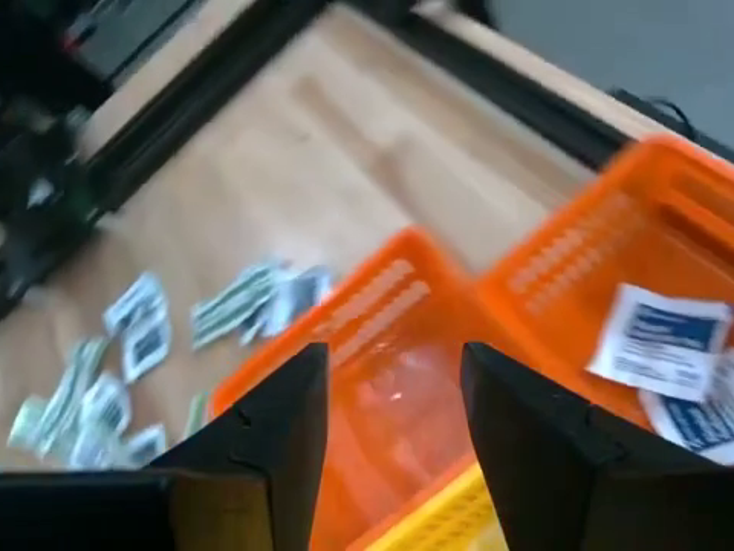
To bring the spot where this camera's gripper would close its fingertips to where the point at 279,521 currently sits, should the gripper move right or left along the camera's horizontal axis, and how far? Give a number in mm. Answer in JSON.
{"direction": "left", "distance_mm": 19}

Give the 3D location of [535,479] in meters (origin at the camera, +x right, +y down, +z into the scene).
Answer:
(0.025, 0.030, 0.073)

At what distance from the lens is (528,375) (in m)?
0.09

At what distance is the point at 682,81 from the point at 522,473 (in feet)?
4.41

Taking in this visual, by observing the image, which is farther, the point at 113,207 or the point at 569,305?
the point at 113,207

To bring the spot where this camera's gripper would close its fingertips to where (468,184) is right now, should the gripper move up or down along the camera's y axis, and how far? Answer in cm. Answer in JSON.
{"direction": "up", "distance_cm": 7.7}

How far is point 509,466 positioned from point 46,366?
48.2 centimetres

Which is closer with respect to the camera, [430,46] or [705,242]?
[705,242]

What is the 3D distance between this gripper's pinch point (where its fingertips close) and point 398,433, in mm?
182

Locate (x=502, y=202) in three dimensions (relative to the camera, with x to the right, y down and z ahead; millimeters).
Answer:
(82, -44, 305)

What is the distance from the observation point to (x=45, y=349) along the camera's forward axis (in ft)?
1.49

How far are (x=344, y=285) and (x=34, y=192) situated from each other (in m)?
0.37

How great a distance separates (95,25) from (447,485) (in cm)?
339.8

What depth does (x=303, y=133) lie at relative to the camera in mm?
414

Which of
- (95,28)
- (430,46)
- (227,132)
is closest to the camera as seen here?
(430,46)

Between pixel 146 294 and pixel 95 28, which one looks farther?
pixel 95 28

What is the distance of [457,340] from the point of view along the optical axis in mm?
284

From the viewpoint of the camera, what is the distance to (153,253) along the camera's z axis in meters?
0.44

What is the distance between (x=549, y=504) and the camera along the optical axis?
6.9 cm

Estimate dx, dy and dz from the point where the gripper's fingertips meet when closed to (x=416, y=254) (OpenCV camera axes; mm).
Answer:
(19, -30, 159)

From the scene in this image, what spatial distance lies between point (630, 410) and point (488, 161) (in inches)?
6.63

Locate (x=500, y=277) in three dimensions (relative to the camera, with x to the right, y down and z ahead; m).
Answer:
(0.062, 0.001, 0.231)

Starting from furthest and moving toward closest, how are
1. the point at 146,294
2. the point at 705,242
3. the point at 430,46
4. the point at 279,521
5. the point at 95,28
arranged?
the point at 95,28 > the point at 146,294 > the point at 430,46 > the point at 705,242 > the point at 279,521

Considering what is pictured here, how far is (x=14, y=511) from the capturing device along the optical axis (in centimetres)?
3.5

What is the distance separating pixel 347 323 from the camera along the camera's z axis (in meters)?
0.28

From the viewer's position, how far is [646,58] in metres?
1.20
